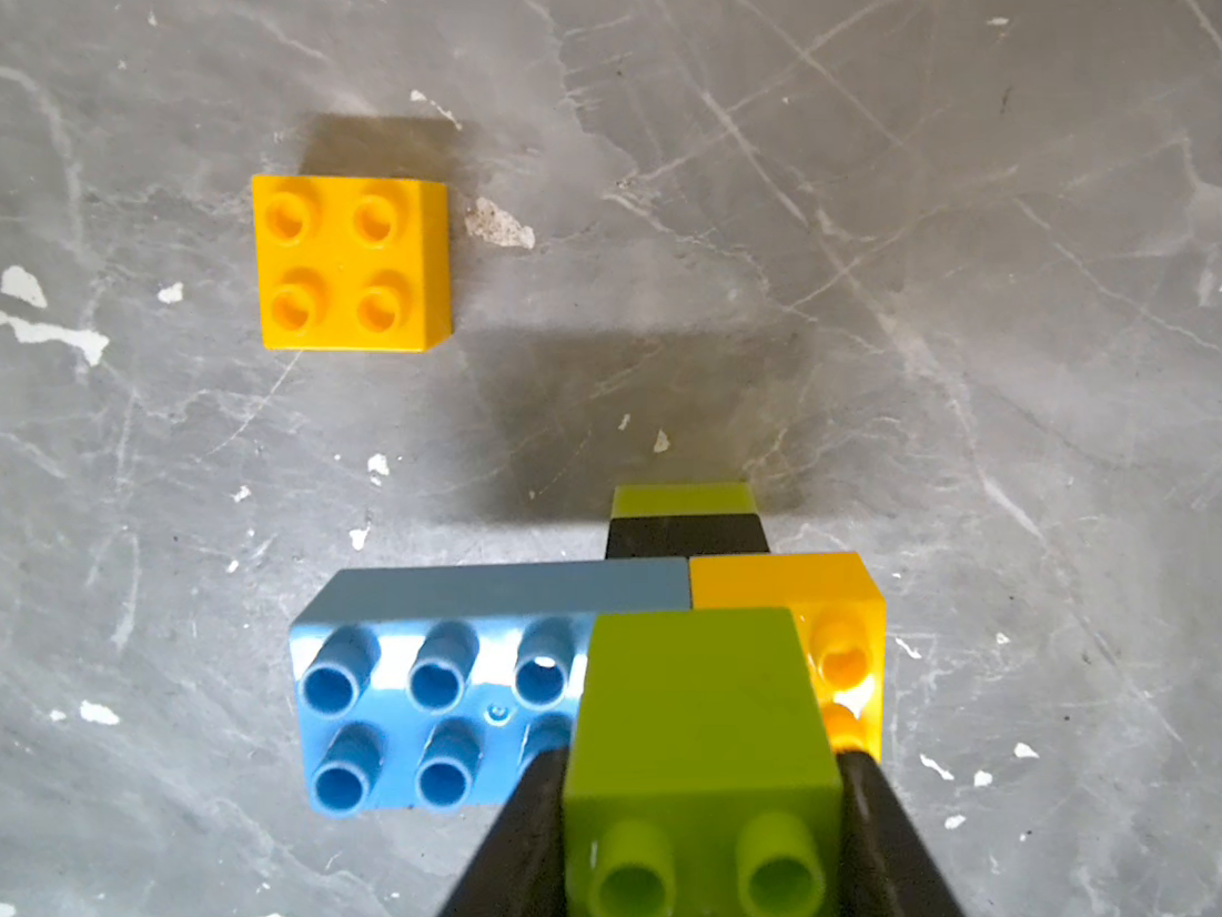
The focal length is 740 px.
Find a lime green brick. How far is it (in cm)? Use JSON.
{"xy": [699, 788], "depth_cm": 7.7}
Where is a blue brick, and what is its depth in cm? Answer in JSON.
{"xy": [433, 658], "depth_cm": 11.8}
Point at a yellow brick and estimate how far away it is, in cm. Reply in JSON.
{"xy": [351, 238], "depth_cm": 14.4}
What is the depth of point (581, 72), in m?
0.161
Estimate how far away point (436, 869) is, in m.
0.191
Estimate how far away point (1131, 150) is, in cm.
17.1
